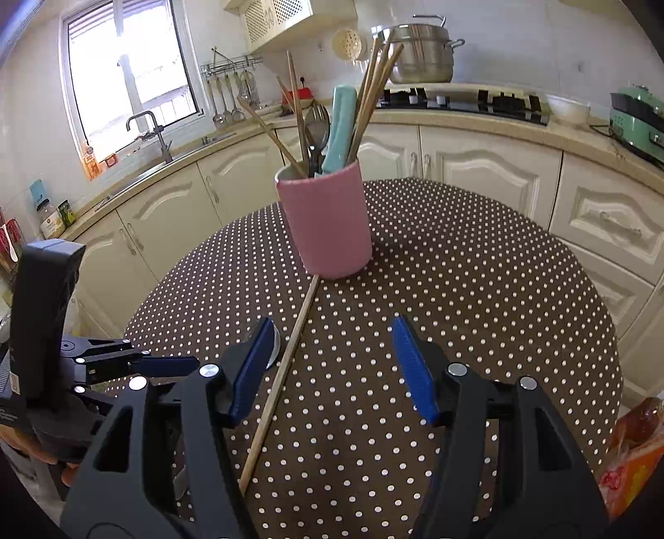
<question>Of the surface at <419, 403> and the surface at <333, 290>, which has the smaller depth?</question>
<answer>surface at <419, 403></answer>
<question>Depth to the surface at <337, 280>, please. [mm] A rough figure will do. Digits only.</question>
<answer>267</answer>
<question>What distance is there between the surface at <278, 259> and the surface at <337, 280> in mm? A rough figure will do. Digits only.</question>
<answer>90</answer>
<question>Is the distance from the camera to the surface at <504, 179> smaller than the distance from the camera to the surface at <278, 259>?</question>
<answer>Nope.</answer>
